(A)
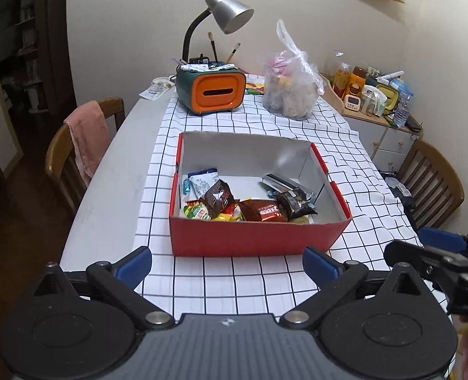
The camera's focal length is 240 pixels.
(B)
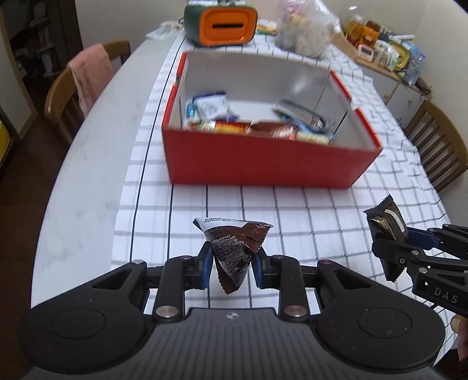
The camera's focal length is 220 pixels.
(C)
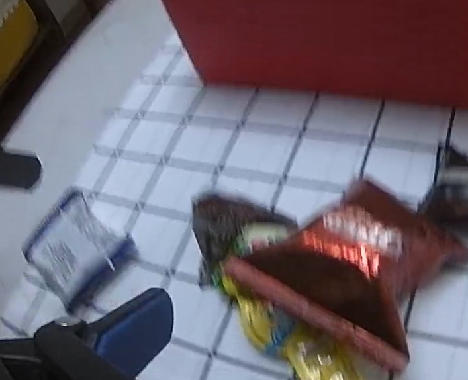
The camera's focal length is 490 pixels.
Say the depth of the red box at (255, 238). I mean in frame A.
34.2 cm
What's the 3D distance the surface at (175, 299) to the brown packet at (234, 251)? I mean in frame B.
7.2 cm
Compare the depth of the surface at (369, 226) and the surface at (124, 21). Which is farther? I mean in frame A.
the surface at (124, 21)
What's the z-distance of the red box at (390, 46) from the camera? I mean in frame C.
26.5 cm
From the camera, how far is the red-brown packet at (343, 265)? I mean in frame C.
19.6 cm
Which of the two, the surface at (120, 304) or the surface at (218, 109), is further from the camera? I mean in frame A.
the surface at (218, 109)
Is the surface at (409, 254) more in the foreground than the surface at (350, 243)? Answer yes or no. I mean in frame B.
yes
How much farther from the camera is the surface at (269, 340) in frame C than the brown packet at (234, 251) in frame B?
10.6 cm
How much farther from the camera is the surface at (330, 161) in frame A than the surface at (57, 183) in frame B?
35.7 cm
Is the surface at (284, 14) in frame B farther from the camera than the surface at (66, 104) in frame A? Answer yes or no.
no
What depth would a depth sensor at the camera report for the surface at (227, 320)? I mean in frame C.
26.8 cm
